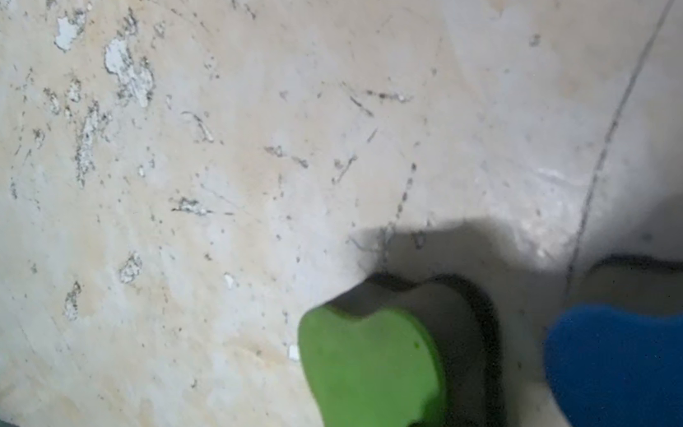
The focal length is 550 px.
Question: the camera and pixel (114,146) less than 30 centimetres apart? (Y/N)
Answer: Y.

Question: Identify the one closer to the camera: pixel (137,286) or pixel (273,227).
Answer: Pixel (273,227).

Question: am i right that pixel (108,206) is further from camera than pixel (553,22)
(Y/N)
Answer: Y.

